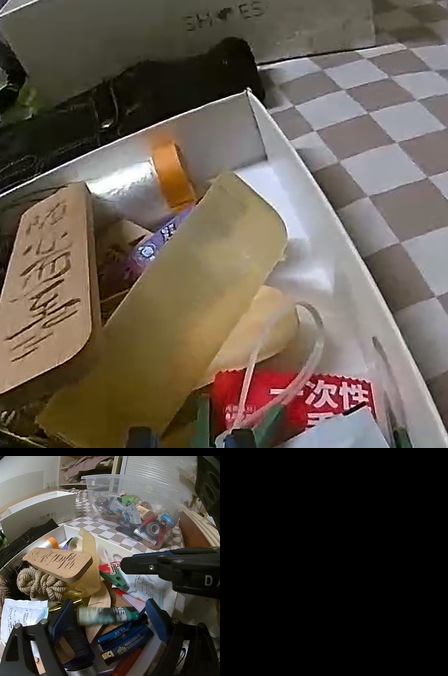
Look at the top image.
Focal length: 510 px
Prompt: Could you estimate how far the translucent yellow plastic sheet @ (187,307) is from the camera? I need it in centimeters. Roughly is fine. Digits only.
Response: 17

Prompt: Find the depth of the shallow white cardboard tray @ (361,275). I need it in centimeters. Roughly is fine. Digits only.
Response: 18

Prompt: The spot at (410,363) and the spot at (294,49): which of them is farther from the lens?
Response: spot at (294,49)

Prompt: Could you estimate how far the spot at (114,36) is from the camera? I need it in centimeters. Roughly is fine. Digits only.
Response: 40

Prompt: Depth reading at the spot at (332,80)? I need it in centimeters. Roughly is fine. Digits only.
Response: 38

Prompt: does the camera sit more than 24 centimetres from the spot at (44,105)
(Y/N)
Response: Y.

